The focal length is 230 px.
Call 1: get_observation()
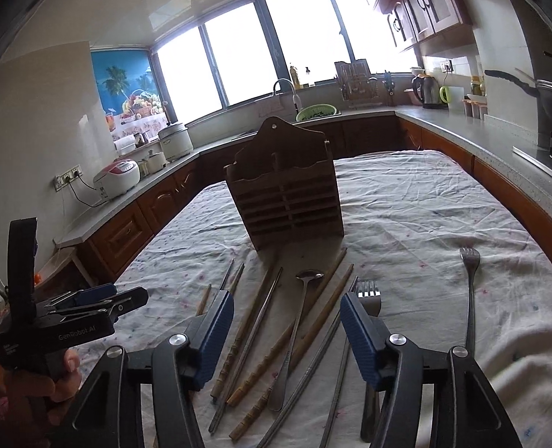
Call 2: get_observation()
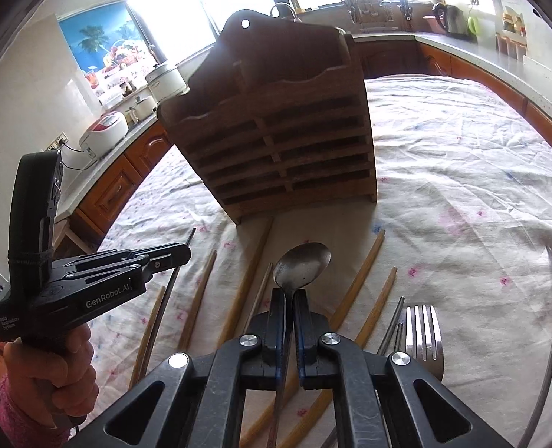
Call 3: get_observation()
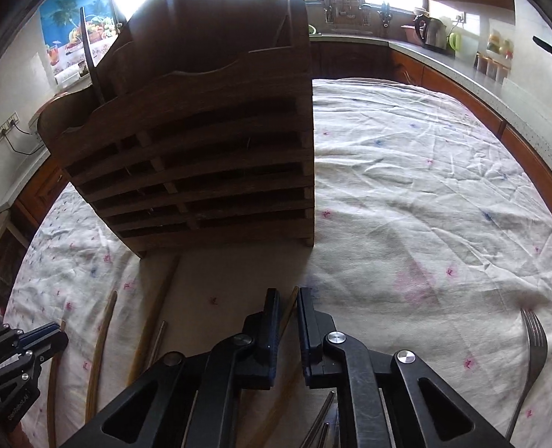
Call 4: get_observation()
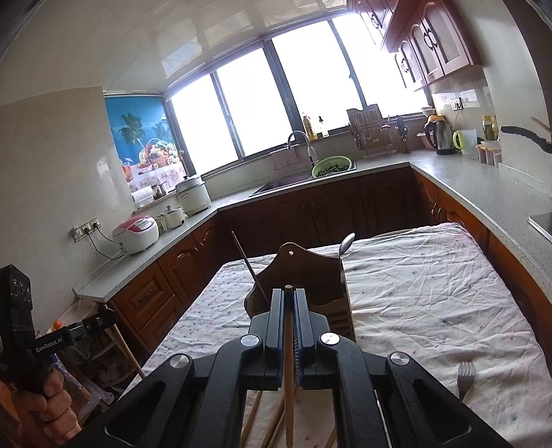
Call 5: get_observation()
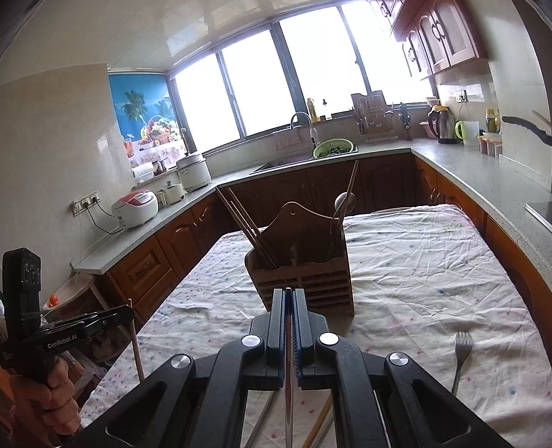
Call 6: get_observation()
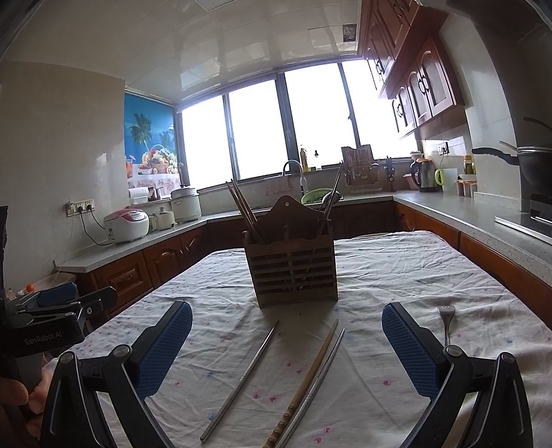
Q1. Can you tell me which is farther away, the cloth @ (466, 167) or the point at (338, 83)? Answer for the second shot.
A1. The cloth @ (466, 167).

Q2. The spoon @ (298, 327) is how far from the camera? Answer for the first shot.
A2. ~21.9cm.

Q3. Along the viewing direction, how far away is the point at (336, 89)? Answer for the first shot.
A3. ~163.6cm.

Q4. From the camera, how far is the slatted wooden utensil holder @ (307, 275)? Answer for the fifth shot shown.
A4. ~31.9cm.

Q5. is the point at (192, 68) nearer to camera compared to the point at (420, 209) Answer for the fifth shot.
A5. No.

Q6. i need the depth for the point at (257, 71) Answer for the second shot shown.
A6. ~12.6cm.

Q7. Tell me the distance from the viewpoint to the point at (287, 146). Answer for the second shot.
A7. ~16.0cm.

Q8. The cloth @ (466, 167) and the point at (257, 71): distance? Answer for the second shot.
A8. ~21.3cm.

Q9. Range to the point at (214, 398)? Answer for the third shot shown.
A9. ~4.9cm.

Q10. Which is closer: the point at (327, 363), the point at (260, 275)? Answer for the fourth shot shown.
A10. The point at (327, 363).

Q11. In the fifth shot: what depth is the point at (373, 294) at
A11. ~36.5cm.

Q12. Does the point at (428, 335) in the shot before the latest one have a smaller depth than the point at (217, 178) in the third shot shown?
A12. No.

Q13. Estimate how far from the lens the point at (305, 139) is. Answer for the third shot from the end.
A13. ~182.0cm.

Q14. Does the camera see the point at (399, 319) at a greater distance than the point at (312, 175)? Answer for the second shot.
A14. No.

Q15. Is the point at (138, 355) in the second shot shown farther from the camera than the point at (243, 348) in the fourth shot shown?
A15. Yes.

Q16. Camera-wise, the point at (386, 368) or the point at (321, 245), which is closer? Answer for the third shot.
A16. The point at (386, 368).

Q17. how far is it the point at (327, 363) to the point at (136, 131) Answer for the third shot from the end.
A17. ~250.9cm.

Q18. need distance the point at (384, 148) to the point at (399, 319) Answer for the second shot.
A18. ~18.9cm.

